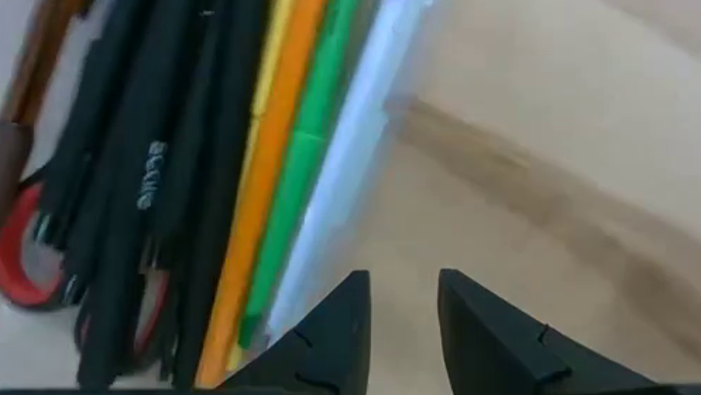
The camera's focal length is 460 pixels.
**Estimate the camera's range to the point at <645, 282>. Tell me briefly.**
The depth is 113 mm.

**the depth at the point at <19, 350>? Tell me briefly.**
Looks like 178 mm.

**Can you tell me whether the point at <95, 57> or the point at <542, 100> is closer to the camera? Tell me briefly.**
That's the point at <542, 100>.

**Tell me: the point at <502, 82> or the point at <248, 344>, which is nearer the camera? Tell me briefly.**
The nearer one is the point at <502, 82>.

**Tell me how far it is between the point at <19, 350> and the point at <95, 57>. Tell me briefly.**
Straight line: 117 mm.

**At what distance from the camera does the point at <254, 291> appear? Tell me briefly.**
141 mm from the camera.

